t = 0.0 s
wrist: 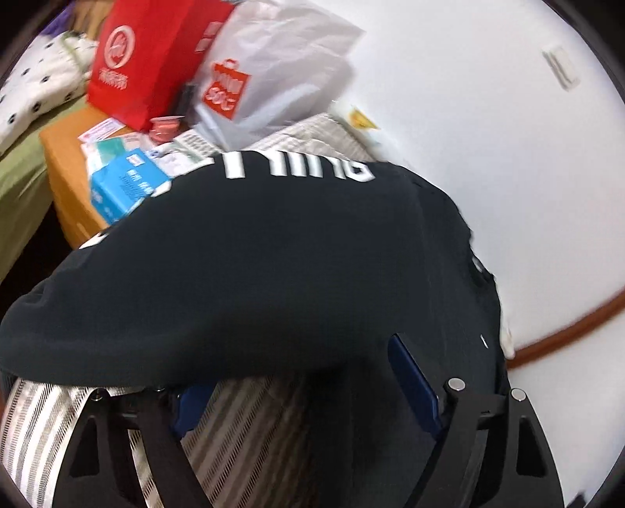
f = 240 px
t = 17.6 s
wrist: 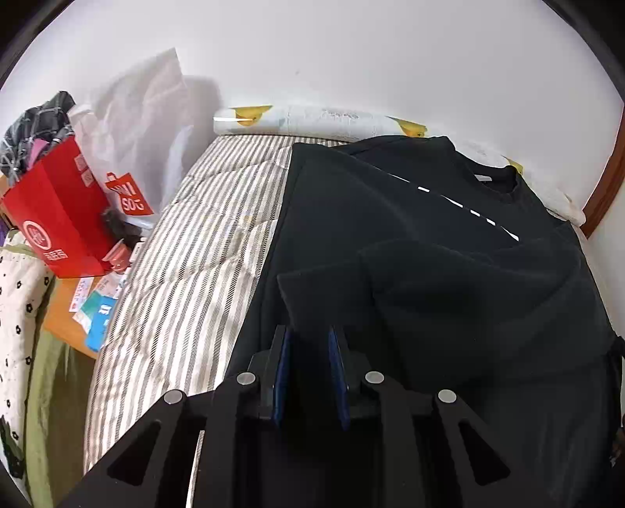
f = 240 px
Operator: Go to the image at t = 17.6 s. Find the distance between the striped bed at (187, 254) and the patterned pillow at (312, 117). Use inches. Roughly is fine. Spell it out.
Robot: Ten inches
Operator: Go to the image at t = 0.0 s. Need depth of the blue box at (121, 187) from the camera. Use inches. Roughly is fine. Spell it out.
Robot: Eight inches
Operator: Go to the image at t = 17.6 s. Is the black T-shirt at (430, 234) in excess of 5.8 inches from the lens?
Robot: Yes
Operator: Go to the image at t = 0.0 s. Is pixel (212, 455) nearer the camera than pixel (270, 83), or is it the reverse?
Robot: Pixel (212, 455)
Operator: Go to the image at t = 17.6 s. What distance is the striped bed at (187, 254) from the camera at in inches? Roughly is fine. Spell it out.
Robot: Seven inches
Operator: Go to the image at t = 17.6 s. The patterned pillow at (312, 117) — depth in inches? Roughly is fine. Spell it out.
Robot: Eleven inches
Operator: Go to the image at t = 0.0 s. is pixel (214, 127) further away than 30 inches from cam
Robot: No
